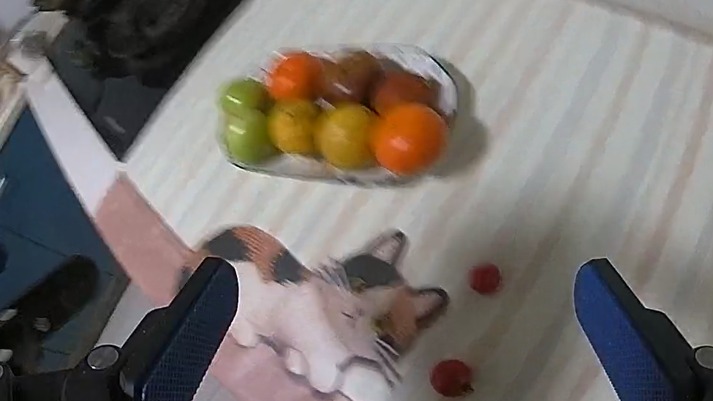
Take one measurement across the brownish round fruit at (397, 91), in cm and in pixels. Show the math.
Actual size ≈ 6.1 cm
Edges: (371, 96), (435, 86)
Size in the image = √((435 − 371)² + (96 − 86)²) = 65 px
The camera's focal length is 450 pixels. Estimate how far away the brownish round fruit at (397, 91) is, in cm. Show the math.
Distance from the camera = focal length × actual size / size in the image = 450 × 6.1 / 65 = 42.2 cm
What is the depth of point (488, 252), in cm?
37.5
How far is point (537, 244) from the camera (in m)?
0.366
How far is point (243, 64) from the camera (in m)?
0.589
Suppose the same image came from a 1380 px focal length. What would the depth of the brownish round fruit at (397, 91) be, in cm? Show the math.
Distance from the camera = focal length × actual size / size in the image = 1380 × 6.1 / 65 = 129.5 cm
